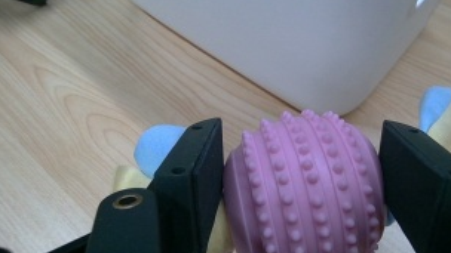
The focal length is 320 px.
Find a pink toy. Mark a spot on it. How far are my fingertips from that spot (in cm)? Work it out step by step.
Where the fingertips would meet: pixel (300, 151), depth ≈ 11.2 cm
Pink toy: pixel (303, 187), depth ≈ 8.7 cm
Ahead = object depth − fingertip depth = 8.7 − 11.2 = -2.5 cm
Right of the fingertips ≈ -0.1 cm
Down from the fingertips ≈ 0.8 cm
Total distance = √(ahead² + right² + down²) = √((-2.5)² + (-0.1)² + 0.8²) = 2.6 cm
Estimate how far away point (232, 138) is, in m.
0.232
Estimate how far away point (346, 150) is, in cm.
9.3
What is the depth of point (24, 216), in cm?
20.7
